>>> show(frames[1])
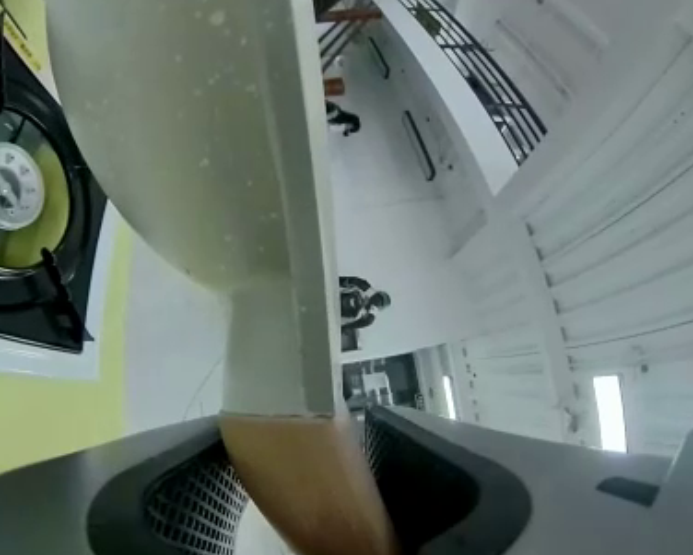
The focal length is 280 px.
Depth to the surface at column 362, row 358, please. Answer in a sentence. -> The surface at column 362, row 358 sits about 10.4 feet away.
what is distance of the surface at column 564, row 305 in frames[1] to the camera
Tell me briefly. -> Approximately 6.7 feet.
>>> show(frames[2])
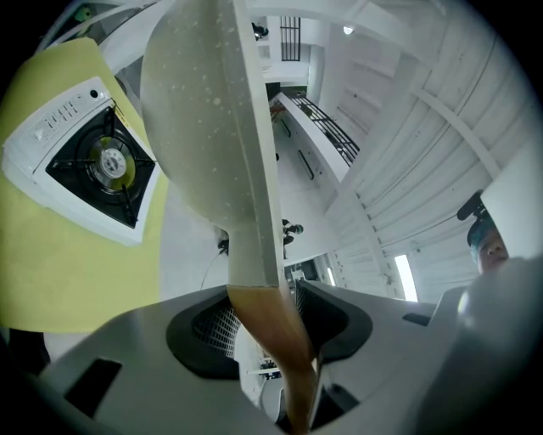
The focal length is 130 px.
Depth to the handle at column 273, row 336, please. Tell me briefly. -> About 0.2 feet.
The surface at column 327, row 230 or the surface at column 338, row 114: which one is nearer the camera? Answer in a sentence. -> The surface at column 327, row 230 is closest.
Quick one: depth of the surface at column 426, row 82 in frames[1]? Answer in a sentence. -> I'd estimate 9.9 feet.
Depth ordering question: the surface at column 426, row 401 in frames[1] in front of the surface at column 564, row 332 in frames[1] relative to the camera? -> no
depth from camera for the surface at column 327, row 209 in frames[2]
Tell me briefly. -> Somewhere near 10.5 feet.
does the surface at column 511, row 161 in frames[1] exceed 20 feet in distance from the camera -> no
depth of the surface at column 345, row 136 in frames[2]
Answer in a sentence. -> That's 10.6 feet.
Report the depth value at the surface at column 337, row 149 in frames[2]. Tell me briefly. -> Roughly 9.9 feet from the viewpoint.
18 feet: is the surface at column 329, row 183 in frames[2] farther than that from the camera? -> no
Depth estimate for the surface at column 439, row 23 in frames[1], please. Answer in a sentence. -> That's 12.3 feet.
